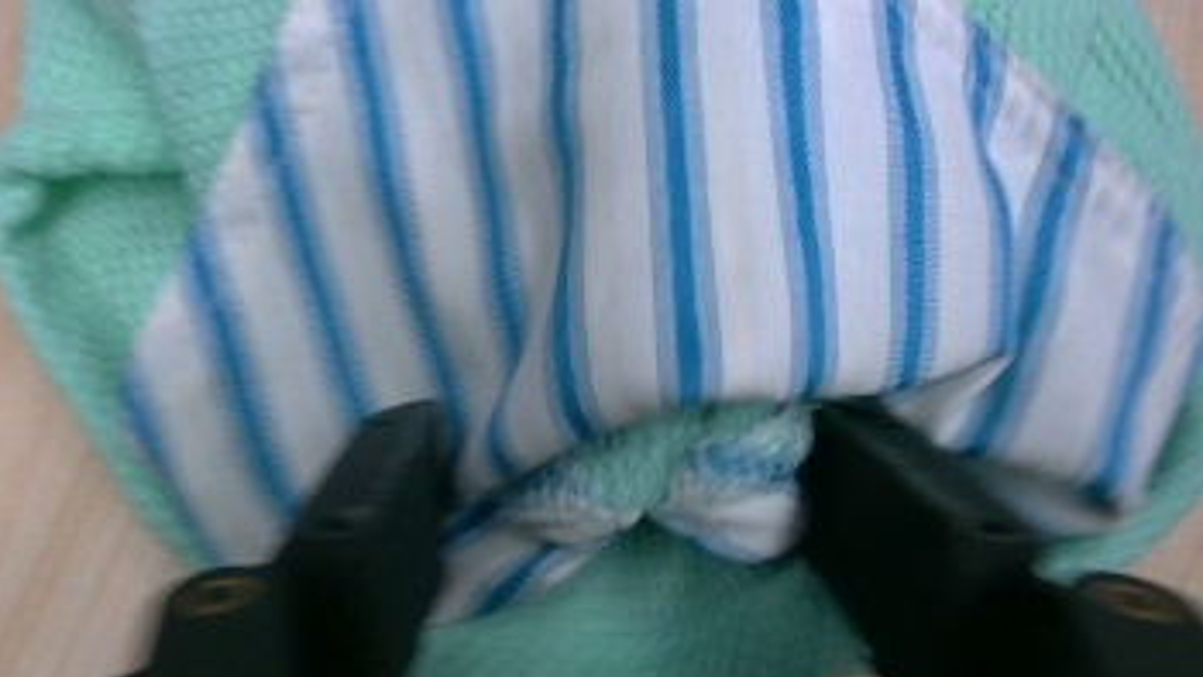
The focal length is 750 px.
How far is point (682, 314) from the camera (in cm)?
7.7
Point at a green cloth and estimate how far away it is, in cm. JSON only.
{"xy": [675, 637], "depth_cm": 9.2}
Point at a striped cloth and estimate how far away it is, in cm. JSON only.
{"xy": [582, 214], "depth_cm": 8.2}
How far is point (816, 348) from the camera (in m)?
0.079
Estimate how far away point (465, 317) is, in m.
0.093
